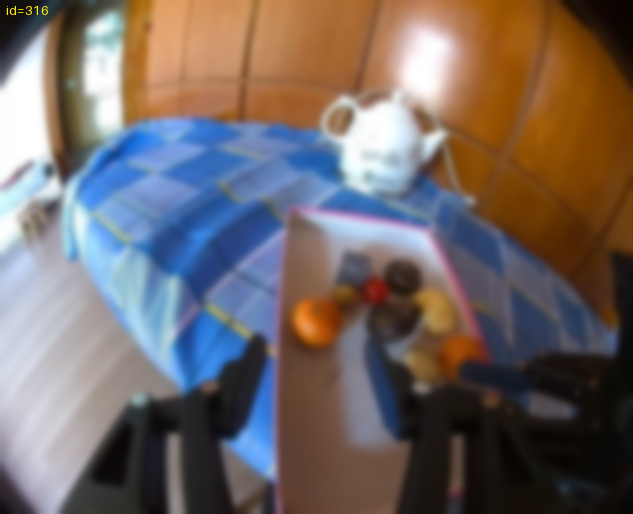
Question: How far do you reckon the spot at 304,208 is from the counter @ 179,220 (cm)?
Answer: 15.8 cm

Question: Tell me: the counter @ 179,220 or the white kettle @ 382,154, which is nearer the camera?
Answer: The counter

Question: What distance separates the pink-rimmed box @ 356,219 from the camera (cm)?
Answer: 29.0 cm

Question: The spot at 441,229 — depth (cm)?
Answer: 34.7 cm

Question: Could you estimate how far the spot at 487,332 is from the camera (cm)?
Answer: 20.8 cm

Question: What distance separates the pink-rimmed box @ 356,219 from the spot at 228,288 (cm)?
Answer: 17.1 cm

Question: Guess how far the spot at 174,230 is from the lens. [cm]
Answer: 25.5 cm

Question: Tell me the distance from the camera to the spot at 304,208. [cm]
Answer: 28.0 cm

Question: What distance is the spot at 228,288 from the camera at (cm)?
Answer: 22.2 cm

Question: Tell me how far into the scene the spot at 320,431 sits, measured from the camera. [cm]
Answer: 14.7 cm

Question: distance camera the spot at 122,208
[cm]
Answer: 28.6 cm

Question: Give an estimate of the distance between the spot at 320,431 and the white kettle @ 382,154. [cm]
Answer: 38.9 cm

